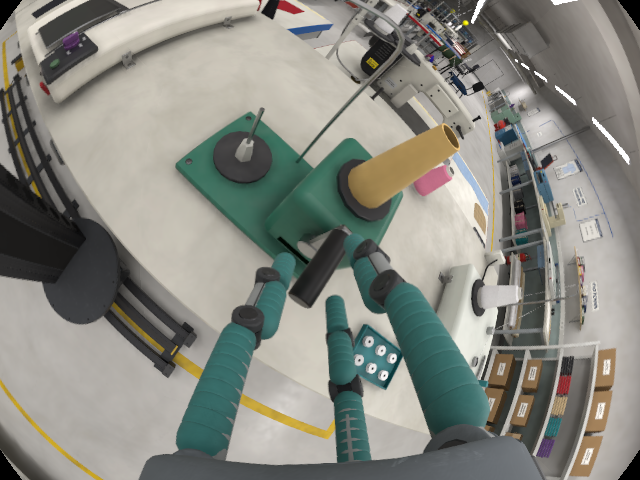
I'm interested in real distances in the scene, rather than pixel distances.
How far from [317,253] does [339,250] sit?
18 mm

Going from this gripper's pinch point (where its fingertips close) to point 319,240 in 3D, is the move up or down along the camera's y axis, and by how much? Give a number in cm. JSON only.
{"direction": "up", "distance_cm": 2.7}

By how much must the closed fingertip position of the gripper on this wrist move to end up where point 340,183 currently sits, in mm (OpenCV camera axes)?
(18, -88, 77)

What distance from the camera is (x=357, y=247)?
0.13m

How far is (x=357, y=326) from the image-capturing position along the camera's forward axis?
40.0 cm

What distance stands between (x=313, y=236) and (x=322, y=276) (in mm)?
88

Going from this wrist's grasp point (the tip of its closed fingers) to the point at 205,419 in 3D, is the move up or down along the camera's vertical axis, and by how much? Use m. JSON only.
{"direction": "down", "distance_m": 0.023}

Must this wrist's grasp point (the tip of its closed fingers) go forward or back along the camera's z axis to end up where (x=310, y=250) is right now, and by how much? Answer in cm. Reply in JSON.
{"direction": "forward", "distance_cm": 9.7}

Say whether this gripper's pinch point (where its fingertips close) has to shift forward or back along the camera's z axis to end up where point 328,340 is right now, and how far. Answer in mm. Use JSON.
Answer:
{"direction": "back", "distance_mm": 25}

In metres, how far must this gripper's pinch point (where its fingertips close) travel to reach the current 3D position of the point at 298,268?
0.20

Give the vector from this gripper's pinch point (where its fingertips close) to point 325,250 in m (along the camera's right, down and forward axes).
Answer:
(0.001, -0.019, 0.024)

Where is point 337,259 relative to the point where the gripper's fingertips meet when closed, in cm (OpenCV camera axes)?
(1.1, -1.2, 2.4)

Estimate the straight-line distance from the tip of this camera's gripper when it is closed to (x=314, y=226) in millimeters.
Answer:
95

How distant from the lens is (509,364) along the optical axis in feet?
6.12

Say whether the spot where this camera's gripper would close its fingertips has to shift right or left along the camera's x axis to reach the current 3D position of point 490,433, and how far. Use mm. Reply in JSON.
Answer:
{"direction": "right", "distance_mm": 34}

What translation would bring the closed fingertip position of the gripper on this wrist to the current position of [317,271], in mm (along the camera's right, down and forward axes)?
(-6, -3, 13)

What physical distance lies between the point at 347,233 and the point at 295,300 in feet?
0.24

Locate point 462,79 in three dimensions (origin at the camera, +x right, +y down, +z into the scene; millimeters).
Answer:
(4812, -5420, 5396)

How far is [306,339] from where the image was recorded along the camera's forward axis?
0.35 metres

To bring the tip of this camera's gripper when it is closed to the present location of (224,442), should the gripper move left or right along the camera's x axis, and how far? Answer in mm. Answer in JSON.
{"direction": "left", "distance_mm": 30}
